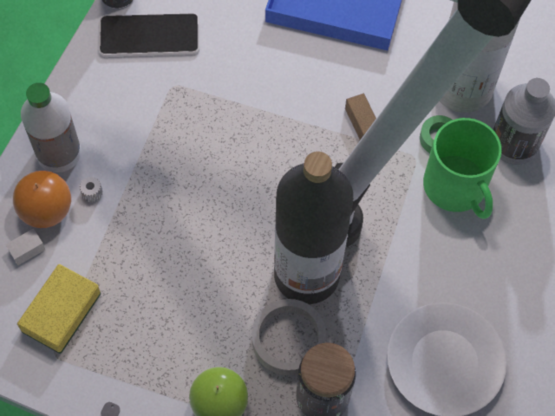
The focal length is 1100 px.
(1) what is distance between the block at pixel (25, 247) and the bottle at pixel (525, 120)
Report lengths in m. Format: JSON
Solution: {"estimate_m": 0.67}
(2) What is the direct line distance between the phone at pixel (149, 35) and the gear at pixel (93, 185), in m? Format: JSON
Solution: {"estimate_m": 0.26}
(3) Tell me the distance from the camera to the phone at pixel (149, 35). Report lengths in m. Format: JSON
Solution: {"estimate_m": 1.60}
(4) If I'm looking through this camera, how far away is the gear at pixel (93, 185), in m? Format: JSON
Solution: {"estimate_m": 1.49}
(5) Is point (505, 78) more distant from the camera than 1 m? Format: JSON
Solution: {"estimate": true}
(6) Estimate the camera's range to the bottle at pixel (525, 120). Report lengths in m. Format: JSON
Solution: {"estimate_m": 1.43}
